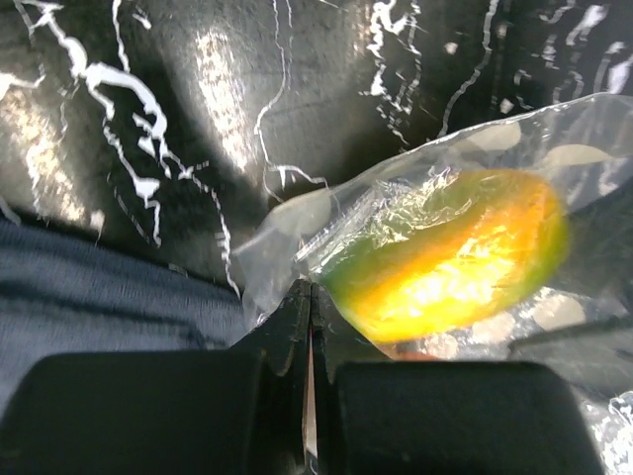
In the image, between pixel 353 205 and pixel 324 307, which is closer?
pixel 324 307

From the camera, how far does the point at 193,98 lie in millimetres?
130

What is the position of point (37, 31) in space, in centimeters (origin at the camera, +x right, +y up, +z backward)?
(-7.8, 5.8, -10.6)

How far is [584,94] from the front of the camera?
206 millimetres

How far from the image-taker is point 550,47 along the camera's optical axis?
0.595 ft

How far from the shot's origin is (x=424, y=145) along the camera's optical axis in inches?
6.95

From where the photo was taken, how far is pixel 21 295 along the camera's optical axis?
119mm

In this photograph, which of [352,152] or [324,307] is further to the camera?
[352,152]

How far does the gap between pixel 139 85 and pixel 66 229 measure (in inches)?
2.22

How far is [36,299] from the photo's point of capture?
0.121 m

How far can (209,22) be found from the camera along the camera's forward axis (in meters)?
0.121

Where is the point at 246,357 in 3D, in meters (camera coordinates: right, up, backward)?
(-0.007, -0.011, -0.035)

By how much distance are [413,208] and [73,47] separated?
0.124m

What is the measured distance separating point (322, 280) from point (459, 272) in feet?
0.172

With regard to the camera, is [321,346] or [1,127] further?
[1,127]

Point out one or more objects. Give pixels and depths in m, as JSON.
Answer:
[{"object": "yellow-green fruit", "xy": [455, 258], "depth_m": 0.146}]

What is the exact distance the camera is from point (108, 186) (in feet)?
0.436

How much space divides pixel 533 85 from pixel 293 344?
0.182 meters
